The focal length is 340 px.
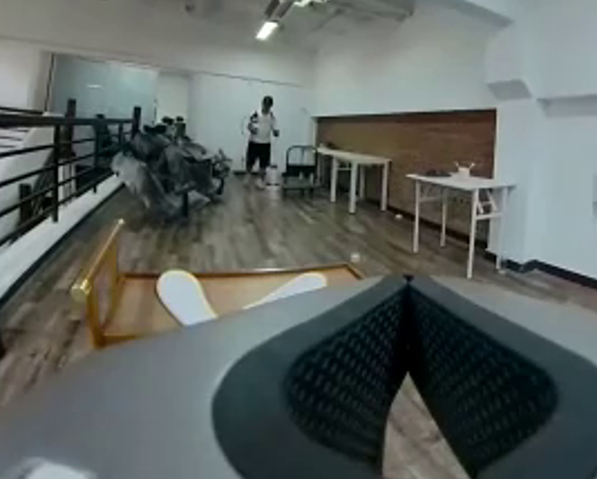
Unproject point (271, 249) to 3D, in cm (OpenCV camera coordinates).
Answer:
(-24.1, 9.2, 322.8)

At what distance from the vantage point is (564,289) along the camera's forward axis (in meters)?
2.081

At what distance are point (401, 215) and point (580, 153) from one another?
2.656m

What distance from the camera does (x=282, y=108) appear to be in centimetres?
641.6

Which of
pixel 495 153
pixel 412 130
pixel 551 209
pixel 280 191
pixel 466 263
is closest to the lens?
pixel 551 209

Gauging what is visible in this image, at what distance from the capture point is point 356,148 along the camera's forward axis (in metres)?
5.452

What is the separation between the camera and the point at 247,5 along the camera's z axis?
207.63 inches

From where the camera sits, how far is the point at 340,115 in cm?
567.6

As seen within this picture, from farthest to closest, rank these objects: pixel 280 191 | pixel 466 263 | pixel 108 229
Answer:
pixel 280 191
pixel 108 229
pixel 466 263

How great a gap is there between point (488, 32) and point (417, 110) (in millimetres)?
1370

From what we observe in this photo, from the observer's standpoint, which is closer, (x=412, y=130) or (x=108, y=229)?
(x=108, y=229)

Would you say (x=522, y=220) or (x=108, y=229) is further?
(x=108, y=229)

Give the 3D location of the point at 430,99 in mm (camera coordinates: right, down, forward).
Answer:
(1471, -1555, 3409)

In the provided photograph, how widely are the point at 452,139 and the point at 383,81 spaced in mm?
1644

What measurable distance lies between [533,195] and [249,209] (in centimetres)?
341.6

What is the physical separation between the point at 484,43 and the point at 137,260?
141.92 inches

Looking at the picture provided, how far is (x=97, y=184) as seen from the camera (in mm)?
4567

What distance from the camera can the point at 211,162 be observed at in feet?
14.473

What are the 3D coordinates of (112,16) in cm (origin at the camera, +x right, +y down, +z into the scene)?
(-374.0, -368.0, 533.7)

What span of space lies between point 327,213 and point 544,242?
8.953ft

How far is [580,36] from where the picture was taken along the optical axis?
149.9cm

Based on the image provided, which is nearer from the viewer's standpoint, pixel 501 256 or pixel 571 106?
pixel 571 106

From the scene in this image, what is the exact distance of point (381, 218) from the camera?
4362mm
